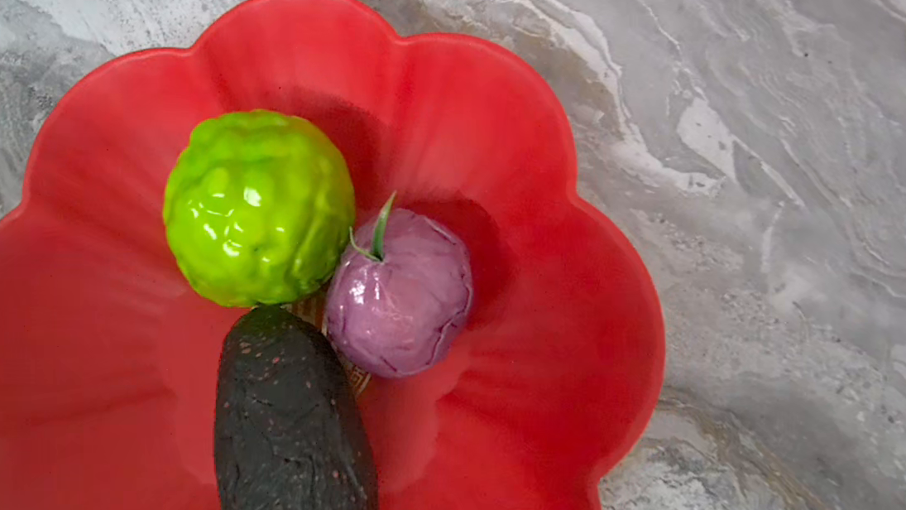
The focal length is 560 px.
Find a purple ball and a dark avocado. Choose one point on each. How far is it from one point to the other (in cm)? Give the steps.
Purple ball: at (398, 294), depth ≈ 18.6 cm
Dark avocado: at (293, 455), depth ≈ 17.7 cm
Offset across the image ≈ 5.8 cm
Depth offset = 18.6 - 17.7 = 0.9 cm
Distance = √(offset across the image² + depth offset²) = √(5.8² + 0.9²) = 5.9 cm
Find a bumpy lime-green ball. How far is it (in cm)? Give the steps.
Pixel: (258, 209)
Edge pixels: (164, 218), (353, 199)
Span in pixels = √((353 - 164)² + (218 - 199)²) = 190 px
Actual span ≈ 6.6 cm
Depth = focal length × actual span / span in pixels = 560 × 6.6 / 190 = 19.5 cm
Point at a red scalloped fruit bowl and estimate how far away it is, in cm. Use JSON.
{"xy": [81, 309], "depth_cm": 23.4}
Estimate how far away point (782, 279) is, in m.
0.225
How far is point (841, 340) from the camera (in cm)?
21.7
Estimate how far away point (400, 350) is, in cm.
19.0
